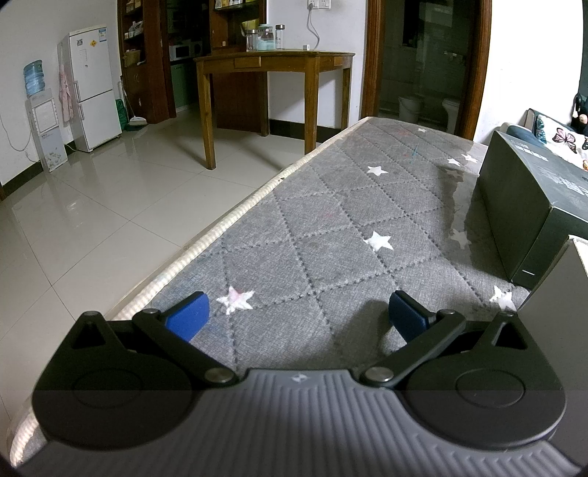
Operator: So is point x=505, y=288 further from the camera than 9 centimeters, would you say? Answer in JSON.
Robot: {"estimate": true}
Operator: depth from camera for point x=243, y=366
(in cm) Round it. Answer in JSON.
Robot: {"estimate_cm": 13}
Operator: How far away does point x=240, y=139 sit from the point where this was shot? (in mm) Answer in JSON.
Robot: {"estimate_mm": 2263}
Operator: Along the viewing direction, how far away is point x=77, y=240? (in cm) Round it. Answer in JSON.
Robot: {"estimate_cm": 117}
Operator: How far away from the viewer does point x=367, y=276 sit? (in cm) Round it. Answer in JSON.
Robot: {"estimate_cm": 18}
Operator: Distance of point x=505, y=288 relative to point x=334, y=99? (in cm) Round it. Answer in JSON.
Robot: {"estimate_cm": 206}
